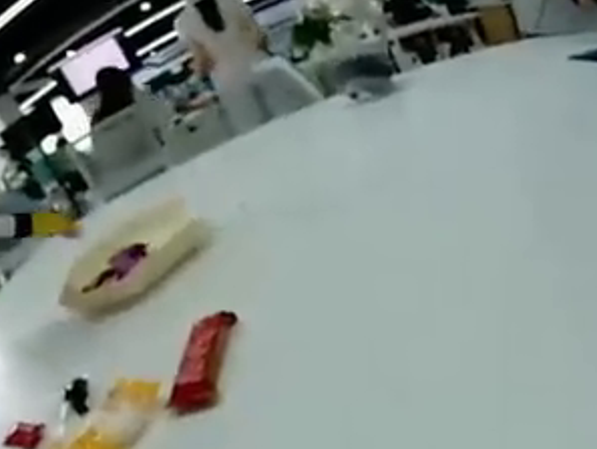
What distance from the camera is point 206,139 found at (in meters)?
2.602

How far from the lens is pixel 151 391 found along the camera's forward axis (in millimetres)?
244

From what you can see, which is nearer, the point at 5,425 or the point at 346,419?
the point at 346,419

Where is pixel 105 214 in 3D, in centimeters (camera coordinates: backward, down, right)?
(-98.6, -4.0, -47.4)

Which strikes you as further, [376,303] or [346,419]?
[376,303]

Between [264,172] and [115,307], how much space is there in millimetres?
322

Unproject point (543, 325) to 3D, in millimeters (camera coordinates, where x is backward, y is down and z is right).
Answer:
(-195, 44, 132)

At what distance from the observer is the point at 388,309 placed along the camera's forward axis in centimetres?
25.7

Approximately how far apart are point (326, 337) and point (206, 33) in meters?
2.108

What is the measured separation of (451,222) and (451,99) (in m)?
0.401

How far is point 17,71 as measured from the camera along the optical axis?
4722 mm

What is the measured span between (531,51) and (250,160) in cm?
71.7

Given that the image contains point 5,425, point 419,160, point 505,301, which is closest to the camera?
point 505,301

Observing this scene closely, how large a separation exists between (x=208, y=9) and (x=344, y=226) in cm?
200.6

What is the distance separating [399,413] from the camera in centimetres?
18.3

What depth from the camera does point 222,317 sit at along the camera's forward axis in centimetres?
29.7

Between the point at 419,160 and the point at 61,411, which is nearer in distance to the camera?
the point at 61,411

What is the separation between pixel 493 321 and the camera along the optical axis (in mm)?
214

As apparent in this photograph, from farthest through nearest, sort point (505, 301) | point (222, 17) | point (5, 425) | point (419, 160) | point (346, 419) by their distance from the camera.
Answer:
1. point (222, 17)
2. point (419, 160)
3. point (5, 425)
4. point (505, 301)
5. point (346, 419)

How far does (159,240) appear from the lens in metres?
0.544

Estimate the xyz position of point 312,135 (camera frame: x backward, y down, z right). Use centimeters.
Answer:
(-75.1, -15.9, 2.8)

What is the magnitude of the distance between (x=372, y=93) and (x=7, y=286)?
3.159 feet

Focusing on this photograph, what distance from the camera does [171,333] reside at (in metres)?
0.333
